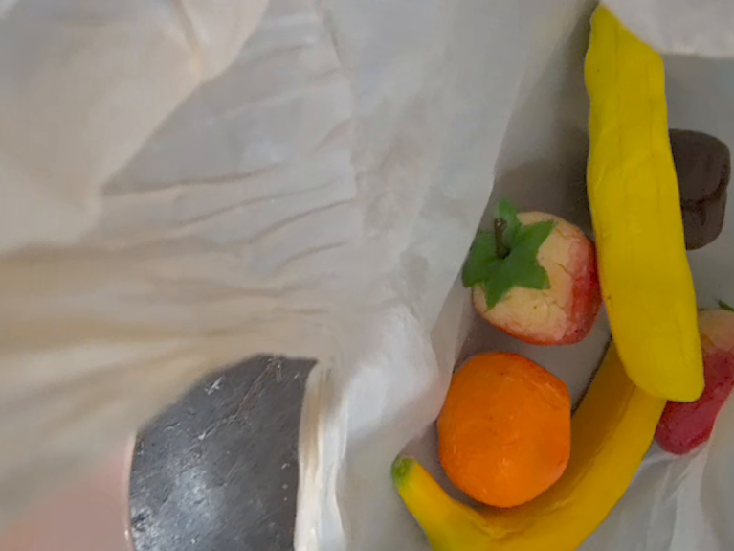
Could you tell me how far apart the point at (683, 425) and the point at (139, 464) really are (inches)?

around 9.6 in

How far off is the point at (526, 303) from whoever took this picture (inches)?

around 10.1 in

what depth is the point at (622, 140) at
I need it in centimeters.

around 25.9 cm

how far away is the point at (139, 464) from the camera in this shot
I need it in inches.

around 9.2 in

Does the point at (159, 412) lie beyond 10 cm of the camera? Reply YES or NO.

YES

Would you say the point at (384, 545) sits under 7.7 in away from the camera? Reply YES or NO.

NO

